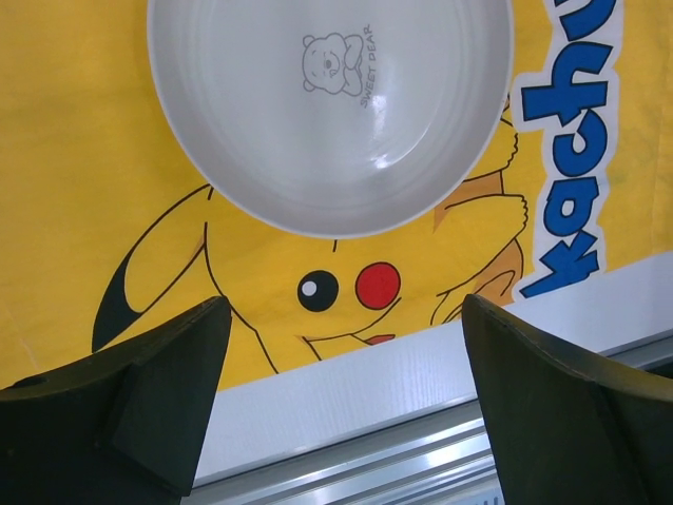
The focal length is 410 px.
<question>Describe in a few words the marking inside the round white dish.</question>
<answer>Gray bear drawing with text</answer>
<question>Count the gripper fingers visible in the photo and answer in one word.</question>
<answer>Two</answer>
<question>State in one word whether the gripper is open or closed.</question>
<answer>Open</answer>
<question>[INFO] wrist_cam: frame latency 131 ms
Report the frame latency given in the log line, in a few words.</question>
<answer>131 ms</answer>
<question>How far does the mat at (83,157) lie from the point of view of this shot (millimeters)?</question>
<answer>229 mm</answer>
